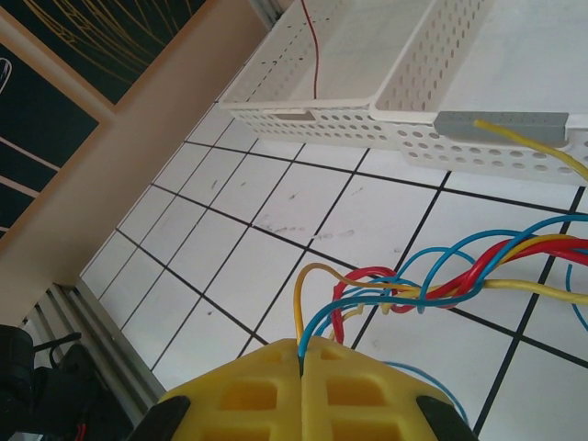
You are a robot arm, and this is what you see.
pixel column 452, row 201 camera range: 0.315 m
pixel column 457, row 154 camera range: 0.300 m
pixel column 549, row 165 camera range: 0.258 m
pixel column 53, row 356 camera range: 0.500 m
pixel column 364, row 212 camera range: 0.360 m
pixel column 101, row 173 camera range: 0.665 m
